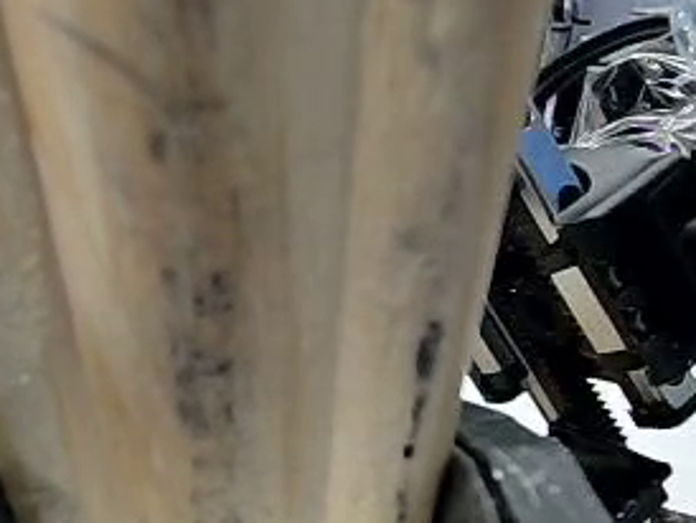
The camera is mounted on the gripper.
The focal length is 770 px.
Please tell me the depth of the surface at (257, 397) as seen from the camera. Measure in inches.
I'd estimate 2.4 in.

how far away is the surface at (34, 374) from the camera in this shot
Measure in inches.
I'd estimate 2.3 in.

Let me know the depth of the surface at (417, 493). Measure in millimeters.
The depth is 70 mm.

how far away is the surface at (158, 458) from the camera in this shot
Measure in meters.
It's 0.062 m away.

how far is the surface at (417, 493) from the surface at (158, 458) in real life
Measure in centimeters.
Somewhere around 2.4 cm.

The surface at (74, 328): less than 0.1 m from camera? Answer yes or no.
yes

